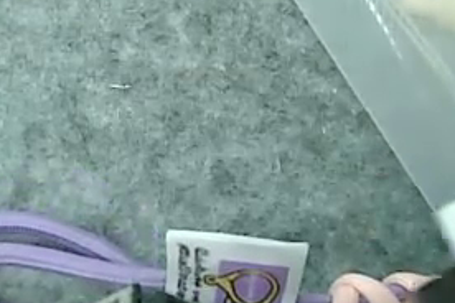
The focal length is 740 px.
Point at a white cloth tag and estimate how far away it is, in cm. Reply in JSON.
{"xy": [246, 277], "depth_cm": 15.1}
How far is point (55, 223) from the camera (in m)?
0.17
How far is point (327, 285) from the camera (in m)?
0.18
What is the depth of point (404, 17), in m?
0.21
